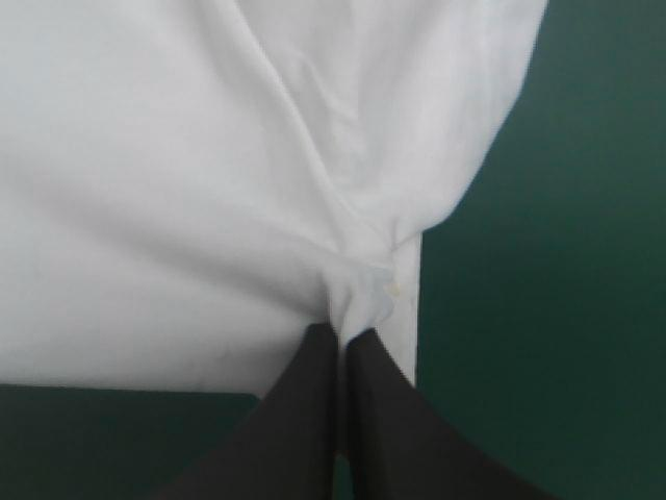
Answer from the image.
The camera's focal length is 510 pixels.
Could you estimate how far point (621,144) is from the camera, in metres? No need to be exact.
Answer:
about 0.17 m
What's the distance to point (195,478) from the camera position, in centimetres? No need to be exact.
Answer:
about 6 cm
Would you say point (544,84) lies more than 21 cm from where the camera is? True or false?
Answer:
false
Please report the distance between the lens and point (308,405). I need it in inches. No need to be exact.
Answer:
about 3 in
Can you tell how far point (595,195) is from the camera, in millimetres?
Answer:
about 173 mm
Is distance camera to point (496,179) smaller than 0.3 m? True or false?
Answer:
true
